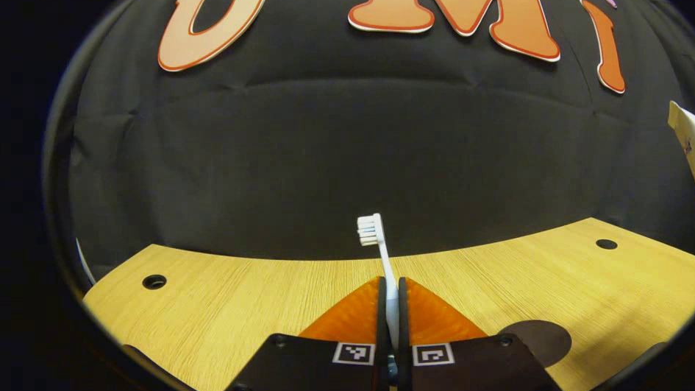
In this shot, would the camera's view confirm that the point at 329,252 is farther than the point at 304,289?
Yes

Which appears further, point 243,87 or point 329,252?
point 329,252

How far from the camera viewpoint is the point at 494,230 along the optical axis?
1.196ft

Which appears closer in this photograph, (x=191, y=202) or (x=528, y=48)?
(x=528, y=48)

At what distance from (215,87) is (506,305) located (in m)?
0.55

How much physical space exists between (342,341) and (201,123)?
392mm

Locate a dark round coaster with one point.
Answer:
(541, 339)

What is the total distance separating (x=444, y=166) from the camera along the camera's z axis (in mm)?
323

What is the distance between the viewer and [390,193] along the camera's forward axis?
1.126 ft

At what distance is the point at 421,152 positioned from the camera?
0.32 metres

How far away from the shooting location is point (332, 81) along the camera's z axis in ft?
0.94

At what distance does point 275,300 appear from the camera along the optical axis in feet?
0.98

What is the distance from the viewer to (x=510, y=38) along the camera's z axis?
227 millimetres

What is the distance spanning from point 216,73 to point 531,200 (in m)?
0.60

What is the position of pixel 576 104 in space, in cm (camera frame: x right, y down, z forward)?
(42.8, -19.1, 25.3)

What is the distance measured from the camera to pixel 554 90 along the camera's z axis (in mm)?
249

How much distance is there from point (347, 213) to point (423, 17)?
361 mm

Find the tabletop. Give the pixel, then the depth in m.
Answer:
(226, 297), 0.291 m

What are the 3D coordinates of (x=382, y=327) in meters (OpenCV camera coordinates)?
(0.012, 0.066, 0.087)

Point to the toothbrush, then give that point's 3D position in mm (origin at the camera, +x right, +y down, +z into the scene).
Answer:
(392, 298), at (23, 66, 118)
